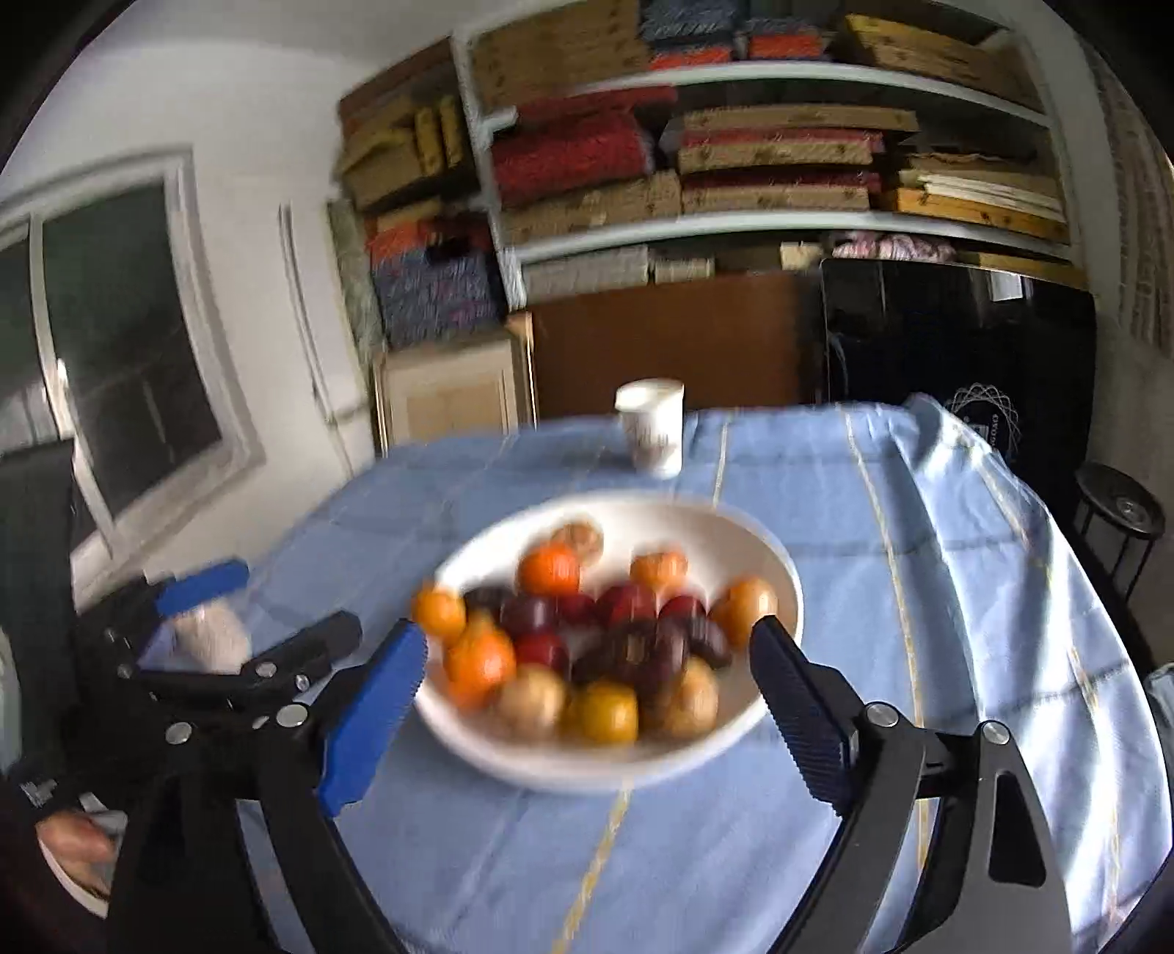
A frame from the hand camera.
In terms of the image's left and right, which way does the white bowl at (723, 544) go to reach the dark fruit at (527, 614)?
Left

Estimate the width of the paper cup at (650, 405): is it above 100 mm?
No

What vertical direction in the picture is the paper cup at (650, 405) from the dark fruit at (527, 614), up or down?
Up

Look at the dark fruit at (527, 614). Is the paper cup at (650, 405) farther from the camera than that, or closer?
Farther

